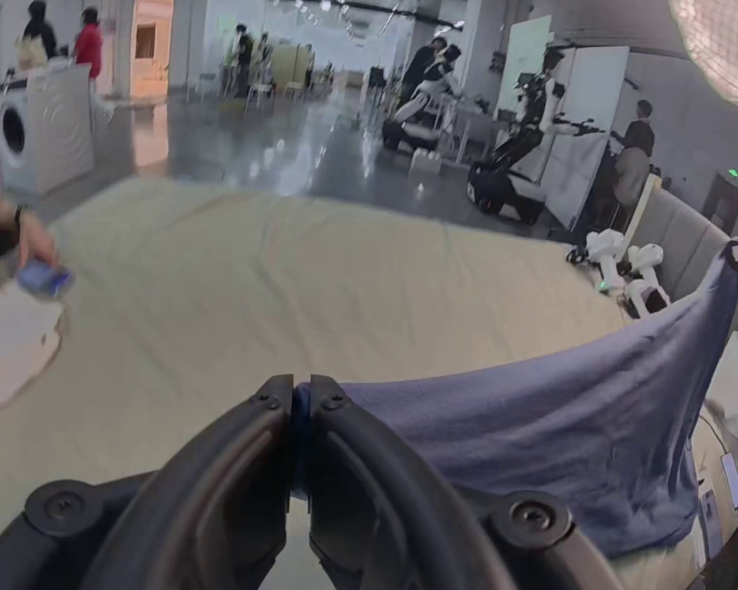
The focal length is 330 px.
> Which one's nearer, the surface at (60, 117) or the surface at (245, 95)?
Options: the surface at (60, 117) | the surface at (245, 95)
the surface at (60, 117)
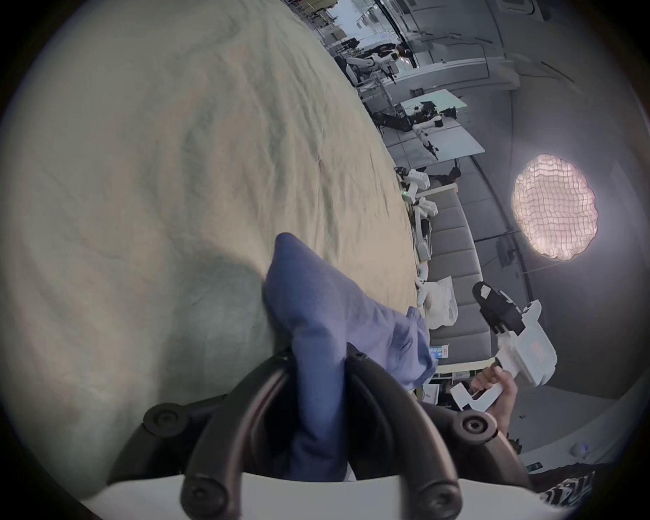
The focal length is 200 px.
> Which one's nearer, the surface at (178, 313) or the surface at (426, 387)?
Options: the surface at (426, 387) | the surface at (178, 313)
the surface at (178, 313)
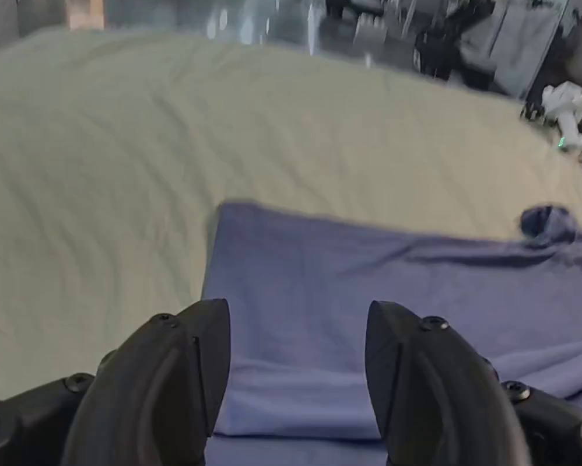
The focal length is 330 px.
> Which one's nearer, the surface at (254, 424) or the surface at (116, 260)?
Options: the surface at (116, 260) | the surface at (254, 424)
the surface at (254, 424)
